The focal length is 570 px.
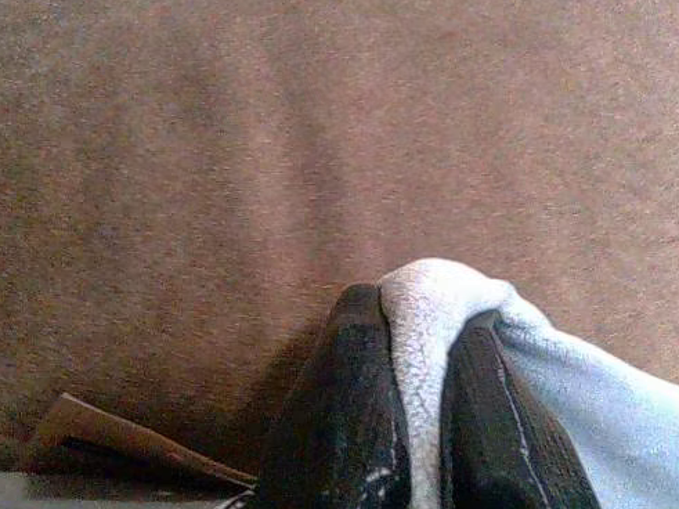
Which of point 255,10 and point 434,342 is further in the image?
point 255,10

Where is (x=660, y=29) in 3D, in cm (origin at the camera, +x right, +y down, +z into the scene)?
(10.2, -7.2, 17.6)

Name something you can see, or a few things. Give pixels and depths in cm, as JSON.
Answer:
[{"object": "pillow", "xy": [625, 439], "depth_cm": 10.6}]

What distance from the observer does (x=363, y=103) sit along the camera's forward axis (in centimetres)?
13.6

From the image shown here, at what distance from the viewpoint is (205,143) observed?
12.2cm

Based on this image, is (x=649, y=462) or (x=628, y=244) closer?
(x=649, y=462)

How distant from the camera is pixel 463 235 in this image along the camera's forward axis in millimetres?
126

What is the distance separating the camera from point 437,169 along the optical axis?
0.133m

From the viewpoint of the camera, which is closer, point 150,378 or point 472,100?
point 150,378

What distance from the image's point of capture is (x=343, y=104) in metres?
0.135

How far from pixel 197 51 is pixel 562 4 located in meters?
0.110

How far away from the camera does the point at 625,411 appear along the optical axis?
0.350 feet

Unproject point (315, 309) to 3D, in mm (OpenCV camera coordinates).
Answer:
(-5, 11, 111)

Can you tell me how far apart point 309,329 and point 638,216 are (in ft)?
0.301

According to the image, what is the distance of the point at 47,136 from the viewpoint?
11.8 cm

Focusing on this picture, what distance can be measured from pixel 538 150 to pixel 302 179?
63 millimetres

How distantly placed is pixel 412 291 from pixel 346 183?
5.3 centimetres

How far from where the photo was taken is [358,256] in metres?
0.117
